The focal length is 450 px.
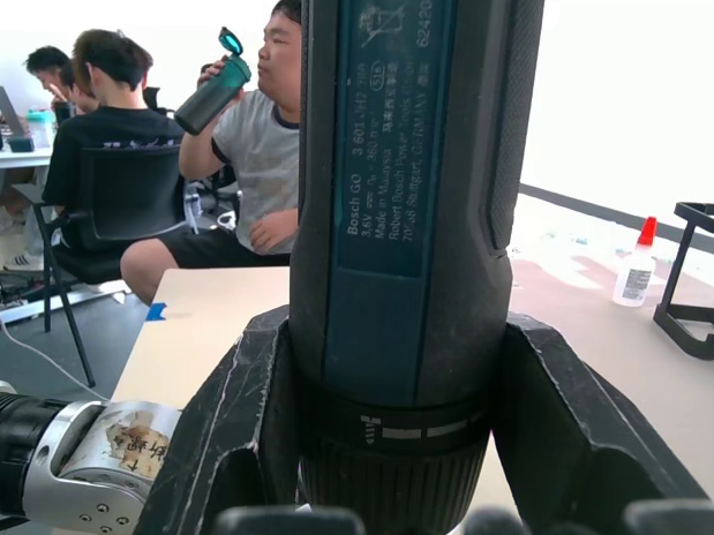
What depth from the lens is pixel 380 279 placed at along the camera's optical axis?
66 mm

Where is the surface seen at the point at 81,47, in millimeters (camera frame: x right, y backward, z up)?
(-844, -1376, 673)

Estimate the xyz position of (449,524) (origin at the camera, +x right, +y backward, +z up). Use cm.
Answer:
(1.7, -8.5, -4.9)

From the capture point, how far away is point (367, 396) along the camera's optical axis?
0.234ft

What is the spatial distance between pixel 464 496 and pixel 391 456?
2.2cm

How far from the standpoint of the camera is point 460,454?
0.252 ft

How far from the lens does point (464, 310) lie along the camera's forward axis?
6.7 cm

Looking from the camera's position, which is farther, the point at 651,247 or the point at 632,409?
the point at 651,247

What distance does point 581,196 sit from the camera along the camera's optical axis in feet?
3.581

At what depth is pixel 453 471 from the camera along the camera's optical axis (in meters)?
0.078

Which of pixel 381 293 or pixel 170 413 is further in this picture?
pixel 170 413

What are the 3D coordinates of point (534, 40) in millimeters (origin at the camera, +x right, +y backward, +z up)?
(25, -62, 31)

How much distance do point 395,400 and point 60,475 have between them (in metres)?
0.218

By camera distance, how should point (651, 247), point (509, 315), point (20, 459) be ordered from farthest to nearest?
point (651, 247)
point (20, 459)
point (509, 315)

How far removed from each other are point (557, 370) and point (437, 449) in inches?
0.92

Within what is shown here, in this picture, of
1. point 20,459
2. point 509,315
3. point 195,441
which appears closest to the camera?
point 195,441

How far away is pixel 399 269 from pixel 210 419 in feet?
0.108

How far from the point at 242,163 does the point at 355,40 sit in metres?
1.079

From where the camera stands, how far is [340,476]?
79 millimetres

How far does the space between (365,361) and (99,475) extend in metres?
0.205

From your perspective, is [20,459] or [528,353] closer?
[528,353]

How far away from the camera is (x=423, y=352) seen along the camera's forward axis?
0.221 ft

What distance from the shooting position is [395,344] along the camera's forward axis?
6.8cm
